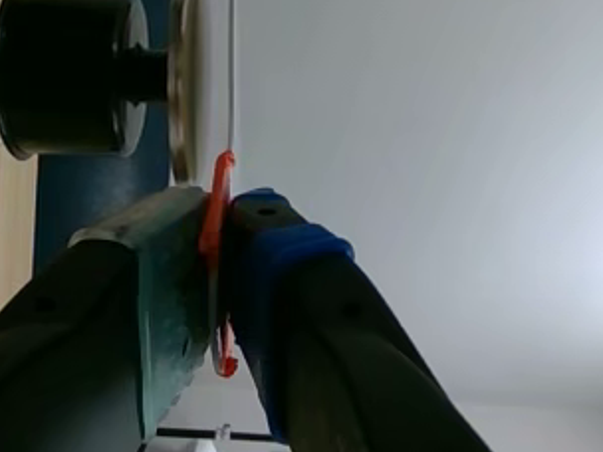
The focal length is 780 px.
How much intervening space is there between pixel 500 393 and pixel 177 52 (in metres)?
2.42

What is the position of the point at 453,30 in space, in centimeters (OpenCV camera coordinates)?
(23.4, -30.2, 118.8)

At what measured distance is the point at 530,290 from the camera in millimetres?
1857

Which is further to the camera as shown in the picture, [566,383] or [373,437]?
[566,383]

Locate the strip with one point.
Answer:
(233,22)

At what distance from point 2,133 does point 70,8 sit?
0.101 feet

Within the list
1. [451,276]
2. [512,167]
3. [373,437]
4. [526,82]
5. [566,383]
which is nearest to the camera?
[373,437]

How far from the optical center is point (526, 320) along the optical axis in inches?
78.43

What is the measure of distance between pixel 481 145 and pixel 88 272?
4.509 ft

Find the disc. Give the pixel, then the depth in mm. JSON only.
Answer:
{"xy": [187, 62], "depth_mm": 149}

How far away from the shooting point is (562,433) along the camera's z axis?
8.134 ft

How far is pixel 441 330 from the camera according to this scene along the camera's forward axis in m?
2.07

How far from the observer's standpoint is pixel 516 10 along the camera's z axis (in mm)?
1149

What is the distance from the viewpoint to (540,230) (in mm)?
1642

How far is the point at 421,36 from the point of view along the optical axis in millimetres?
1204

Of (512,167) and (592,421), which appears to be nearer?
(512,167)

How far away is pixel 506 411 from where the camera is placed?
2510 mm

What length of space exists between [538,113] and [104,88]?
4.199ft

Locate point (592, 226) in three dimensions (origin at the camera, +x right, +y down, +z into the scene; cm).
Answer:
(60.3, 0.1, 161.5)
